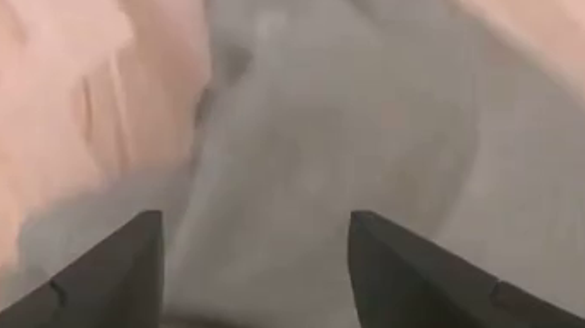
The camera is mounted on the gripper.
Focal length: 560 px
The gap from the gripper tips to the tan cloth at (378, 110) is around 67 mm.
